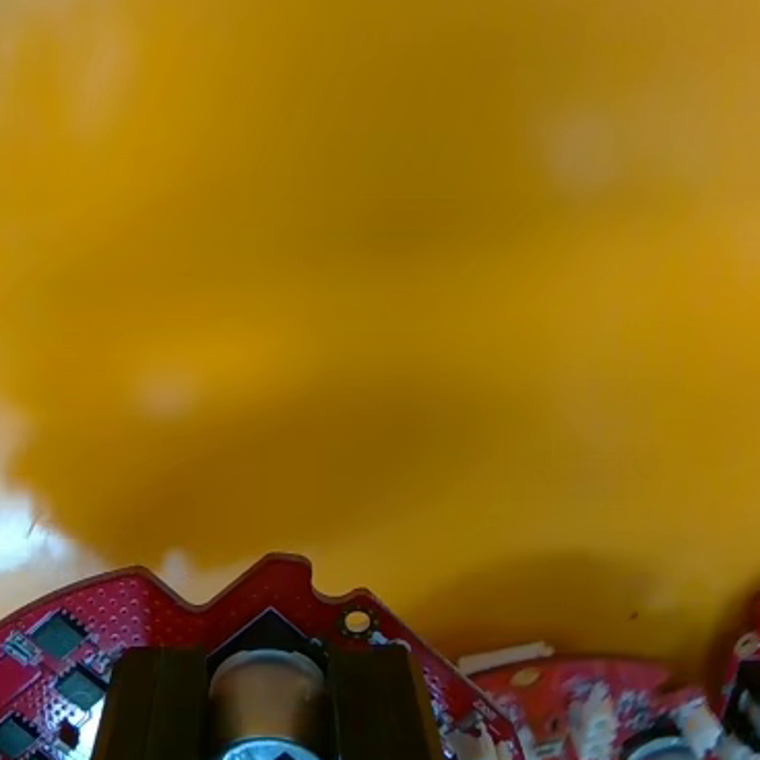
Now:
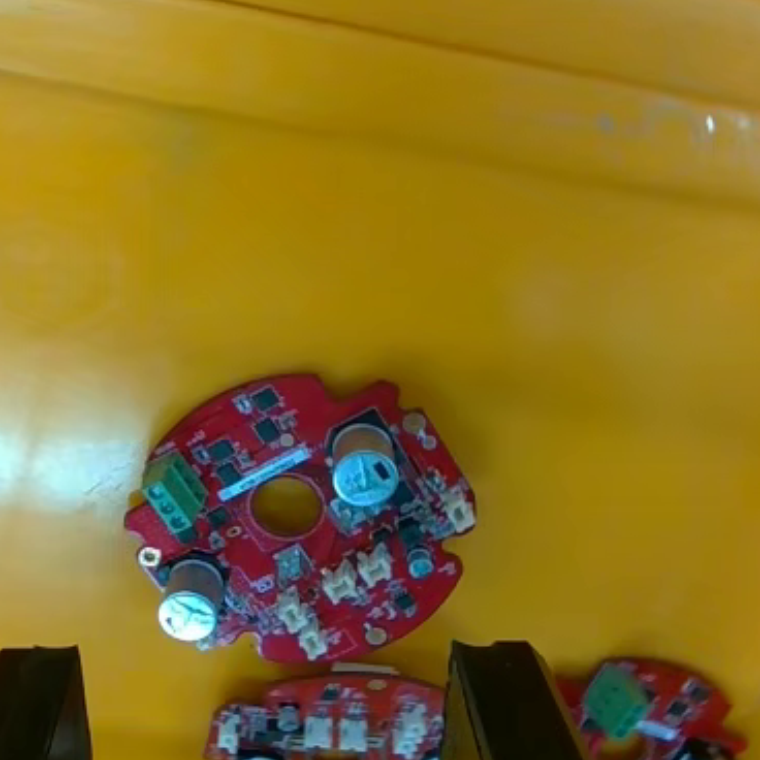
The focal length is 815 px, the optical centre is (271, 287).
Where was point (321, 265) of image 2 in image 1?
[221, 77]
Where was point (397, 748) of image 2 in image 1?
[584, 753]
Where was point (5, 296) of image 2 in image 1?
out of view
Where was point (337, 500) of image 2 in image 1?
moved
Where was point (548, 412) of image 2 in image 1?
[647, 204]
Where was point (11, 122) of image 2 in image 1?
out of view
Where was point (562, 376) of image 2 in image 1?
[652, 141]
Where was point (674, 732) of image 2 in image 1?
out of view
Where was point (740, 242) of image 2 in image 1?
out of view
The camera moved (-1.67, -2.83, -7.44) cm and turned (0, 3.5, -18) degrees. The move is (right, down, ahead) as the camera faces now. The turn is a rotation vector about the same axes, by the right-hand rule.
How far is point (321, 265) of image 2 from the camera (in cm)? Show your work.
Same point in image 1: (221, 77)
Lens distortion: small
Corrected for the turn = (221, 77) rotated by (0, -3.5, 18) degrees = (239, 63)
Shift in y = 63 − 265 = -202 px
Pixels from centre = 63 − 287 = -224 px
Depth = (focal length × move down − pixels from centre × move ahead) ÷ shift = (815 × (-2.83) − (-224) × (-7.44)) ÷ (-202) = (-2306.45 − 1666.56) ÷ (-202) = -3973.01 ÷ (-202) = 19.7 cm
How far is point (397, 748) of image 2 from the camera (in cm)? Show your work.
Same point in image 1: (584, 753)
Lens distortion: small
Corrected for the turn = (584, 753) rotated by (0, -3.5, 18) degrees = (374, 811)
Shift in y = 811 − 748 = 63 px
Pixels from centre = 811 − 287 = 524 px
Depth = (focal length × move down − pixels from centre × move ahead) ÷ shift = (815 × (-2.83) − 524 × (-7.44)) ÷ 63 = (-2306.45 − (-3898.56)) ÷ 63 = 1592.11 ÷ 63 = 25.3 cm
